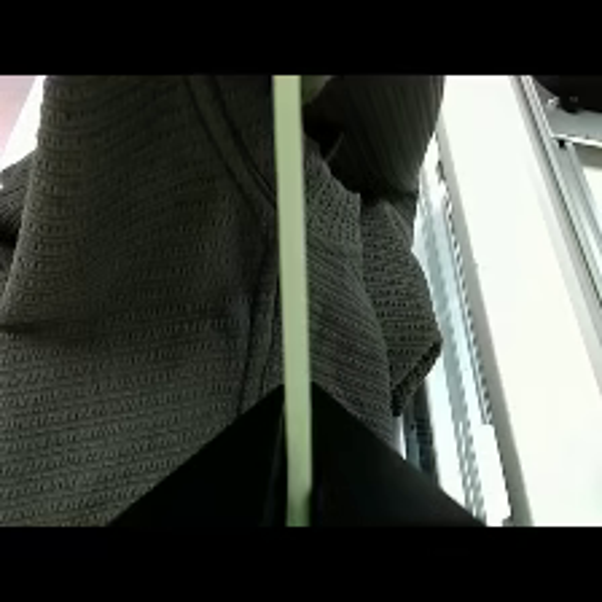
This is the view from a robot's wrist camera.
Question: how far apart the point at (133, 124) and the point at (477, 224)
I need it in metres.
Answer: Roughly 0.288 metres in a straight line.

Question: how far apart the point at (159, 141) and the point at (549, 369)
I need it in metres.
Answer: Roughly 0.260 metres in a straight line.

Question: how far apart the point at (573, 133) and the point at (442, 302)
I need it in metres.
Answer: Roughly 0.193 metres in a straight line.

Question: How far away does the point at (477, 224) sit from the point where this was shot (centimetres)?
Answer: It's roughly 40.2 centimetres from the lens.

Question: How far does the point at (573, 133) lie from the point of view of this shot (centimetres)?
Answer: 45.6 centimetres from the camera.

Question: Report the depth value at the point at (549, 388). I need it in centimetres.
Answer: It's 33.7 centimetres away.

